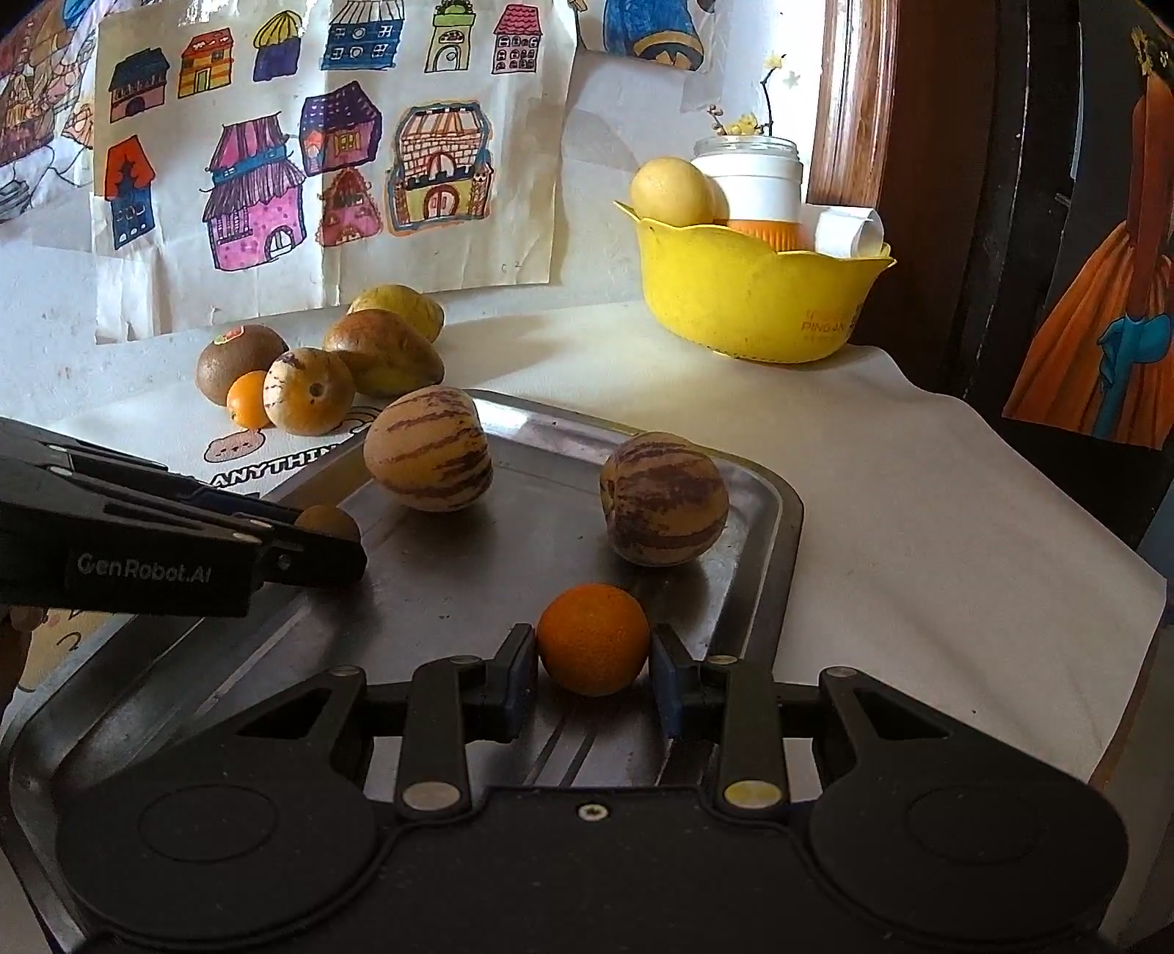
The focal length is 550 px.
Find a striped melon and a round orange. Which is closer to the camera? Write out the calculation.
Striped melon: pixel (666, 498), depth ≈ 18.2 cm
Round orange: pixel (593, 634), depth ≈ 13.3 cm
Comparison: 13.3 < 18.2
Closer: round orange
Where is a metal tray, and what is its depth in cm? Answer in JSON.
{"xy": [446, 584], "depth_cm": 19.3}
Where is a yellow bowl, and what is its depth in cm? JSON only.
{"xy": [719, 286], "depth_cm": 33.1}
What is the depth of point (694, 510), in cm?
18.3
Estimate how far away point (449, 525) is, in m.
0.220
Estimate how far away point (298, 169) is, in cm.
28.7
